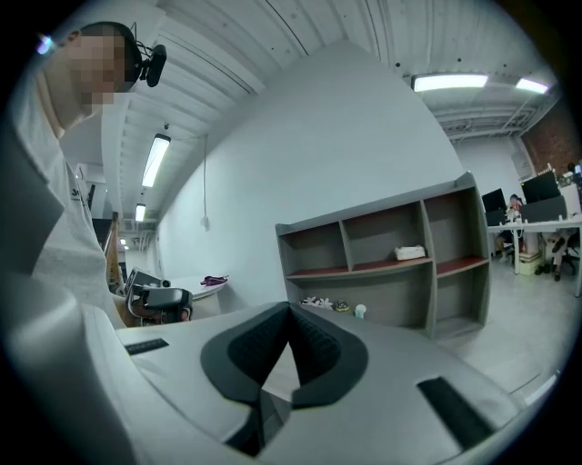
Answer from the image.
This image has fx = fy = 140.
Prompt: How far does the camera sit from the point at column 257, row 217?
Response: 36.2 inches

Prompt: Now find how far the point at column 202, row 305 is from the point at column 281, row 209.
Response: 27.9 inches

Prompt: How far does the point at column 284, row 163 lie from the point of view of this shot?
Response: 32.3 inches

